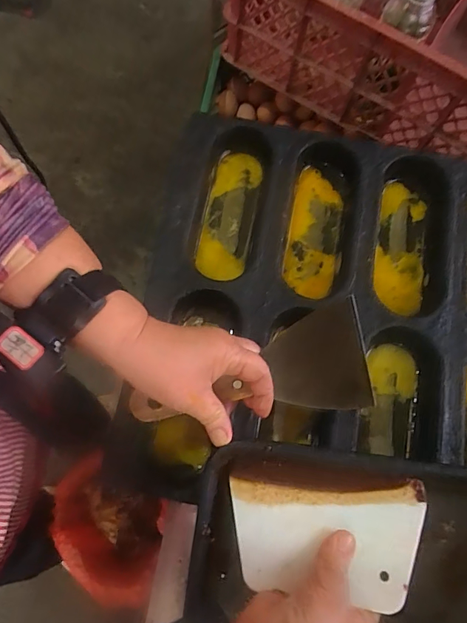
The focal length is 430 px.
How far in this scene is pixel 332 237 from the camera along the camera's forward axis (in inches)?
19.07

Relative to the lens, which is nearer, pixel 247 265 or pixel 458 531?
pixel 458 531

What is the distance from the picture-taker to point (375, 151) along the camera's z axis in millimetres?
498

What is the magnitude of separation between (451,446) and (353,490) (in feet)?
0.379

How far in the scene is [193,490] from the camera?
0.372 meters

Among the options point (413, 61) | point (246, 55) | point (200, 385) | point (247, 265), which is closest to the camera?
point (200, 385)

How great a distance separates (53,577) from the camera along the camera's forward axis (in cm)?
103.2

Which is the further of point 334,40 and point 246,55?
point 246,55

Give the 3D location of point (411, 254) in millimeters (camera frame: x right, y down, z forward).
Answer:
(197, -63, 491)

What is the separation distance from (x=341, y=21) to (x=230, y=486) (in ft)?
2.066

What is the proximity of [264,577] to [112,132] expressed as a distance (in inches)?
56.91

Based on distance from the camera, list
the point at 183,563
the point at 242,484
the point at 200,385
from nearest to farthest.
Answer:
the point at 200,385 → the point at 242,484 → the point at 183,563

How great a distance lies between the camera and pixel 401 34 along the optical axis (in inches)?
24.09

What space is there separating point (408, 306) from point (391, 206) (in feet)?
0.395

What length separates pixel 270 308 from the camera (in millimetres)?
425

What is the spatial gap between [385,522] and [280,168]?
359mm

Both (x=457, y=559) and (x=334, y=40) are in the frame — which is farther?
(x=334, y=40)

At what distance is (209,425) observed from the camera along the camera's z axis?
13.05 inches

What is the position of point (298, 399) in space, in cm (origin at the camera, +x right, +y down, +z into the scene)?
(5.3, 7.4, 36.1)

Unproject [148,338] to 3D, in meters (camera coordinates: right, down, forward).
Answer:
(-0.060, 0.019, 0.301)

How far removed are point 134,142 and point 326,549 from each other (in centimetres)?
140.3

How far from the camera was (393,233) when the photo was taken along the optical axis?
50.2 cm

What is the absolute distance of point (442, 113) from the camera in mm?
669
